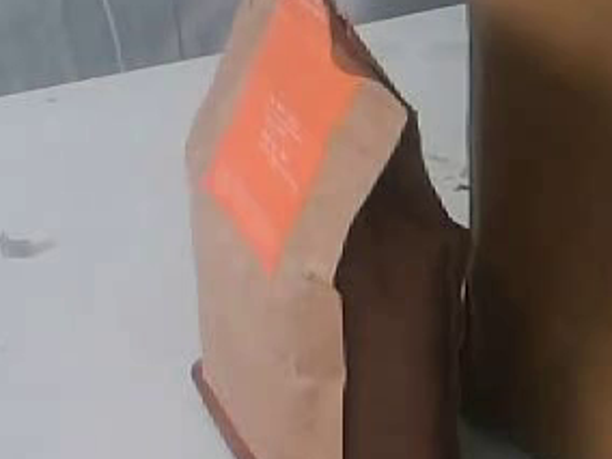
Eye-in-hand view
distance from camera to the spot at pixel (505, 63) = 29.7 centimeters.
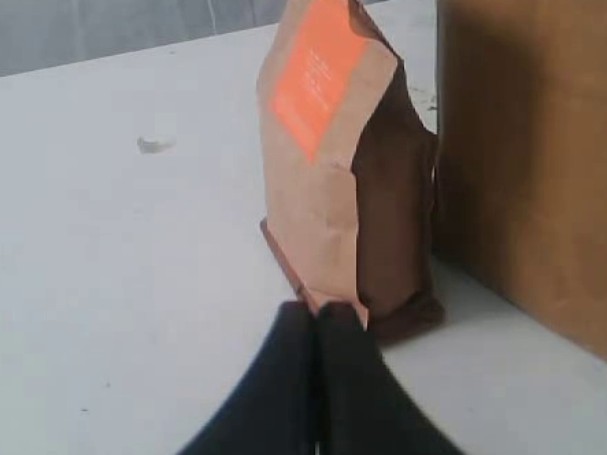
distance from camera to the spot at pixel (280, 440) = 7.7 centimeters.
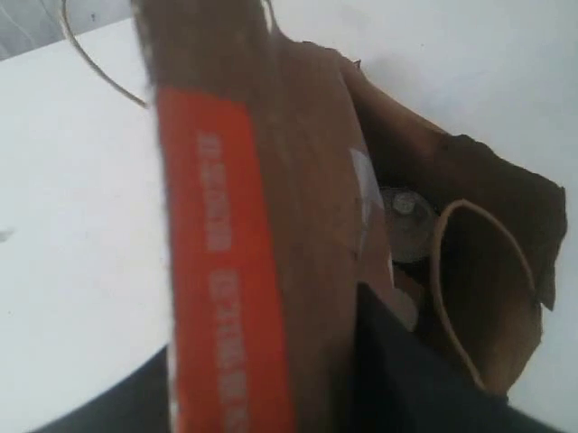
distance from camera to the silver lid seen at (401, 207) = 38.7 centimeters.
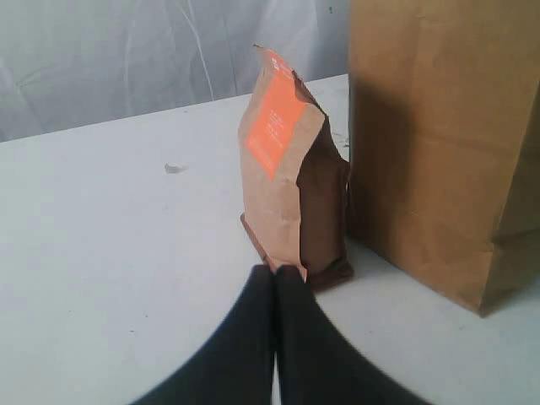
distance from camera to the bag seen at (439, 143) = 25.9 centimeters.
